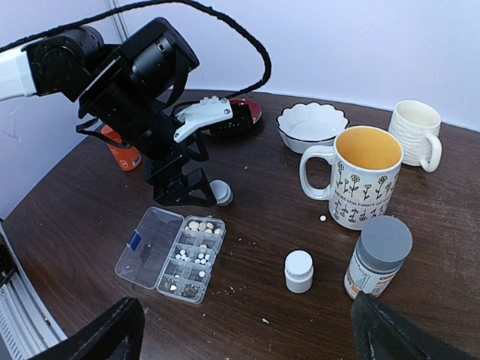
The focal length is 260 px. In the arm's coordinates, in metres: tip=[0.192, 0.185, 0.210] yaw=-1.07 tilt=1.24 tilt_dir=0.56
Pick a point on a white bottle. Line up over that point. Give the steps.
White bottle: pixel (298, 262)
Going straight down, the gripper lands: below the picture
Error right in the picture ≈ 0.031 m
Error up in the picture ≈ 0.096 m
Picture right, in the arm's axes = (cos(yaw), sin(yaw)) = (cos(-1.07), sin(-1.07)) = (0.480, -0.877)
Picture up, in the arm's axes = (-sin(yaw), cos(yaw)) = (0.877, 0.480)
Move = error right × picture right + error up × picture up = 0.031 × (0.480, -0.877) + 0.096 × (0.877, 0.480) = (0.099, 0.019) m
Target = tip + move = (0.192, 0.185) + (0.099, 0.019) = (0.291, 0.204) m
Length of the move = √(0.099² + 0.019²) = 0.101 m
Lined up already (within 0.02 m)? 0.101 ≥ 0.02, so no
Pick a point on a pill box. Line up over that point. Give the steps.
Pill box: pixel (147, 262)
Going straight down, the gripper lands: below the picture
Error right in the picture ≈ -0.187 m
Error up in the picture ≈ 0.141 m
Picture right, in the arm's axes = (cos(yaw), sin(yaw)) = (cos(-1.07), sin(-1.07)) = (0.480, -0.877)
Picture up, in the arm's axes = (-sin(yaw), cos(yaw)) = (0.877, 0.480)
Move = error right × picture right + error up × picture up = -0.187 × (0.480, -0.877) + 0.141 × (0.877, 0.480) = (0.034, 0.232) m
Target = tip + move = (0.192, 0.185) + (0.034, 0.232) = (0.226, 0.417) m
Length of the move = √(0.034² + 0.232²) = 0.234 m
Lined up already (within 0.02 m)? 0.234 ≥ 0.02, so no
